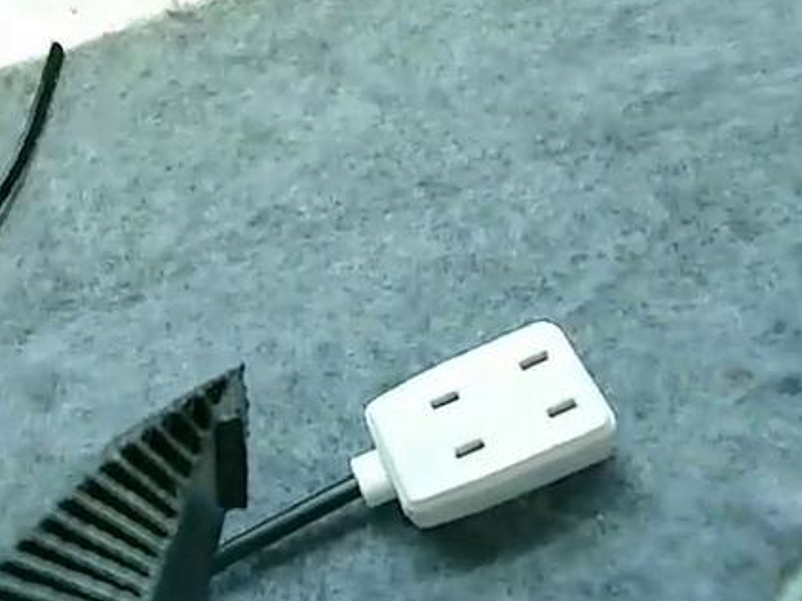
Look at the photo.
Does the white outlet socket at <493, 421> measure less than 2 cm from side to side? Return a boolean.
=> False
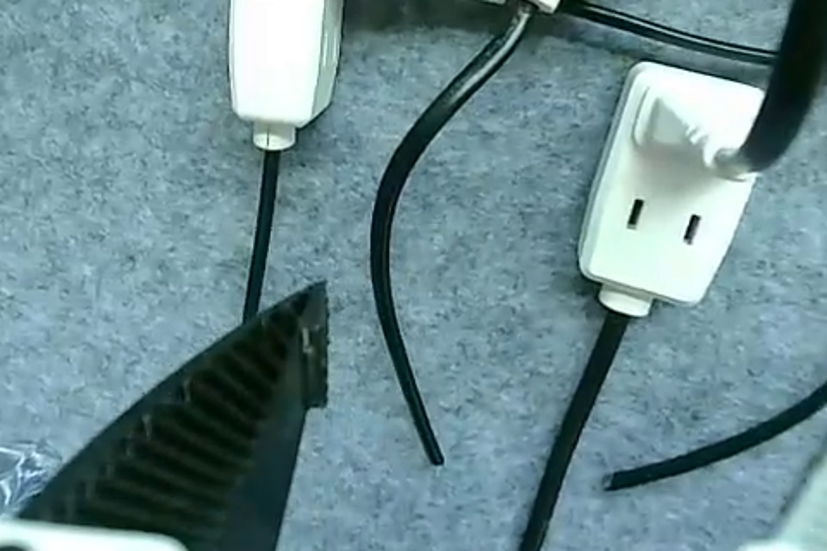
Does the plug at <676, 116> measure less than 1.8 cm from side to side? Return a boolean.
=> False
